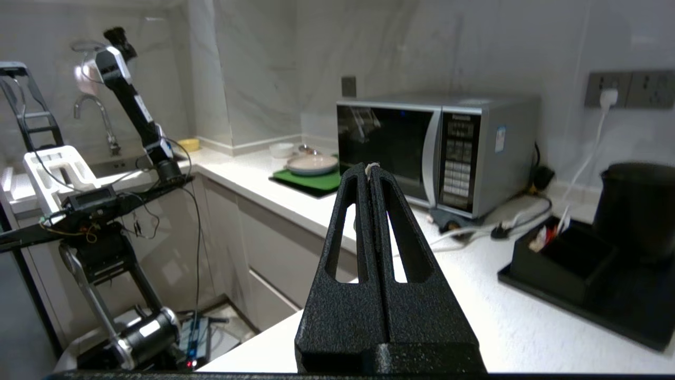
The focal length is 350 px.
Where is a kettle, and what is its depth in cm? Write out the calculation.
Location: (634, 220)
Opposite edges: (633, 162), (633, 258)
Apparent size = 258 − 162 = 96 px
Physical size ≈ 18.1 cm
Distance from the camera = focal length × physical size / apparent size = 350 × 18.1 / 96 = 66.0 cm
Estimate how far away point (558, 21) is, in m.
0.888
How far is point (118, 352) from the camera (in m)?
1.036
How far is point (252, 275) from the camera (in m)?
1.462
